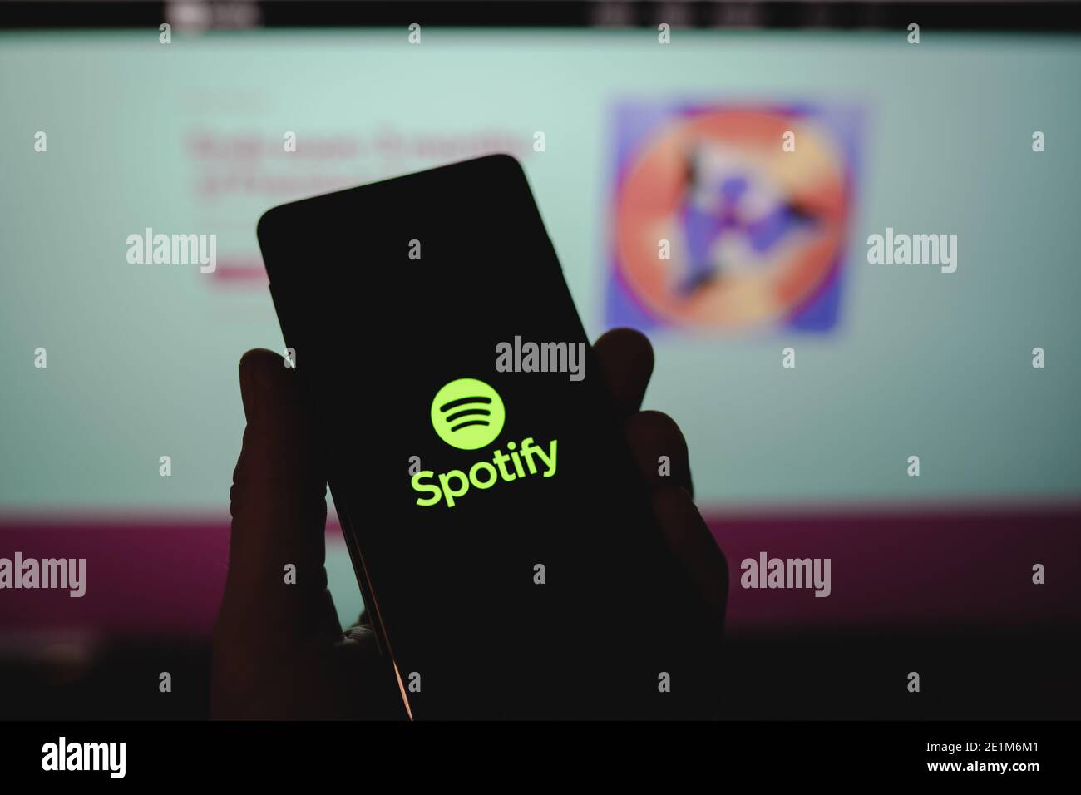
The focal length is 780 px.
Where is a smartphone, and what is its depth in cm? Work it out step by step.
Pixel: (482, 457)
Opposite edges: (361, 190), (599, 718)
Apparent size = sqrt((599 - 361)^2 + (718 - 190)^2) = 579 px
Actual size ≈ 14.5 cm
Distance = focal length * actual size / apparent size = 780 * 14.5 / 579 = 19.5 cm
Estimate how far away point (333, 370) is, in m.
0.195
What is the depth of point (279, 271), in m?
0.201
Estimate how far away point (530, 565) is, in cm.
18.8
